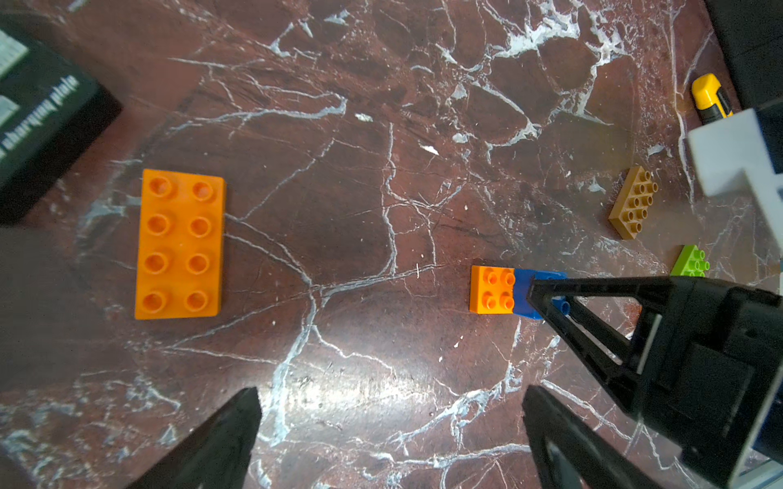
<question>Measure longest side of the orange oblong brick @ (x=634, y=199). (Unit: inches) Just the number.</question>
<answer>2.6</answer>
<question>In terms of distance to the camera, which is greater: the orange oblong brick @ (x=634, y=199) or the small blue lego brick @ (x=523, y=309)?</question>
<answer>orange oblong brick</answer>
